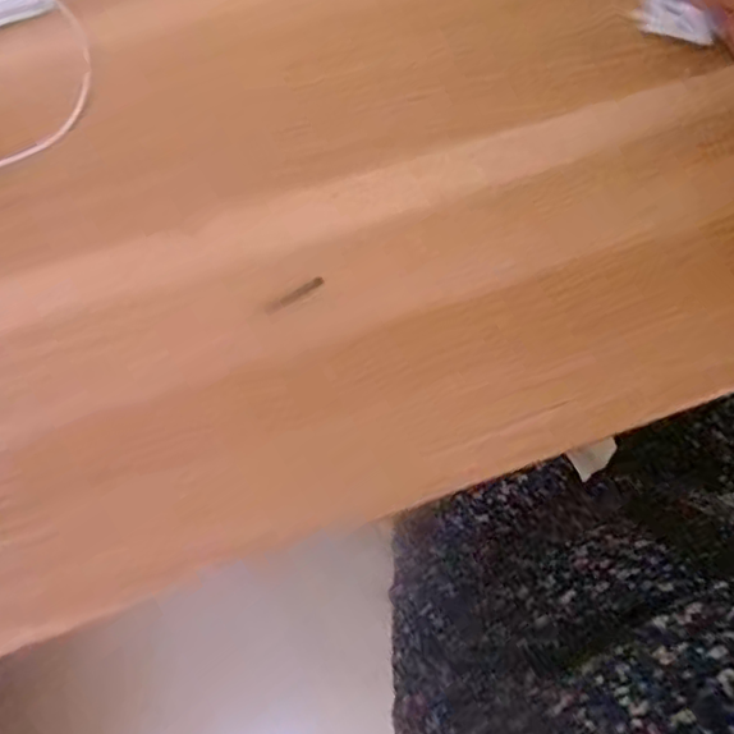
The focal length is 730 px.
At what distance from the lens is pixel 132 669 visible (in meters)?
1.115

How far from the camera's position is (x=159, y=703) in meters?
1.129

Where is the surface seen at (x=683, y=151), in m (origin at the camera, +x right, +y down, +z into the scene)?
(0.194, -0.133, 0.414)

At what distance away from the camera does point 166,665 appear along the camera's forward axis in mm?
1145

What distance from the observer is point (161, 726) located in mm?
1120

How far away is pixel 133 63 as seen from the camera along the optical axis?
0.487 metres

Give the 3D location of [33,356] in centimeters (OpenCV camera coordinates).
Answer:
(-18.0, -1.1, 41.3)

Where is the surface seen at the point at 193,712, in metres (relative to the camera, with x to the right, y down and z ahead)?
(-0.242, 0.482, 1.155)

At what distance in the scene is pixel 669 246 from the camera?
0.427 meters

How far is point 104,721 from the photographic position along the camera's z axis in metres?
1.070

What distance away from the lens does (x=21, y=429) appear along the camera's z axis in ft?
1.320

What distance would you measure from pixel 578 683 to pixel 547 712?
0.059 feet

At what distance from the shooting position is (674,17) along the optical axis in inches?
16.01
